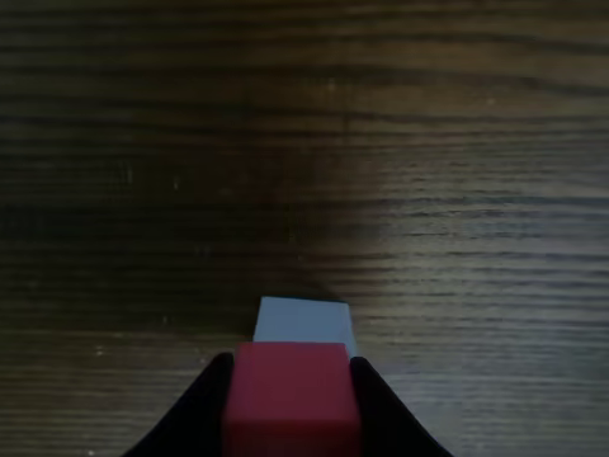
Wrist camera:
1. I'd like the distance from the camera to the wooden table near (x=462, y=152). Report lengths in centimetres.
11.4 centimetres.
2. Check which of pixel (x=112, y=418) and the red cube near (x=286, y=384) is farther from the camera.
Pixel (x=112, y=418).
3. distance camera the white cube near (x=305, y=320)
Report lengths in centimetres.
11.4 centimetres.
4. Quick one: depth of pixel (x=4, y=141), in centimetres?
11.1 centimetres.
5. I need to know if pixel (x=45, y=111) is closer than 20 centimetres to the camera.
Yes.
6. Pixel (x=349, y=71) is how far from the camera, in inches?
4.2 inches.
